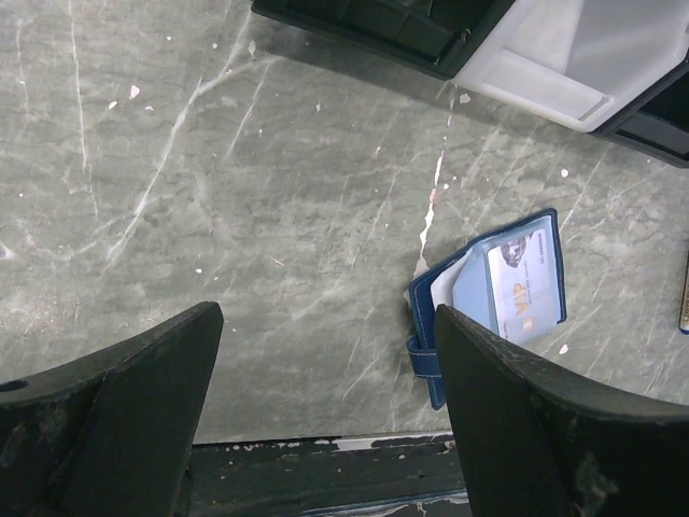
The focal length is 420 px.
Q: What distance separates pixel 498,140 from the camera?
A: Around 0.305 m.
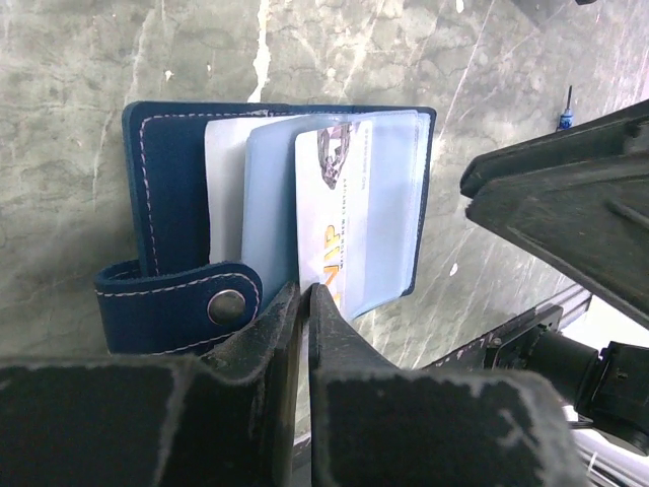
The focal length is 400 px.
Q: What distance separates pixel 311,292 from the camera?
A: Around 0.131 m.
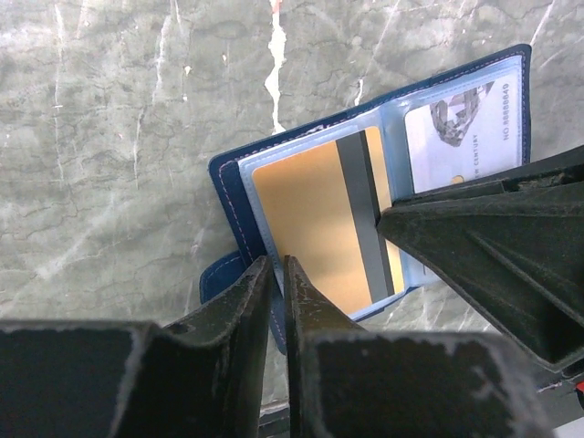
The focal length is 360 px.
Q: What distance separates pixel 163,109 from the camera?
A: Around 0.122 m.
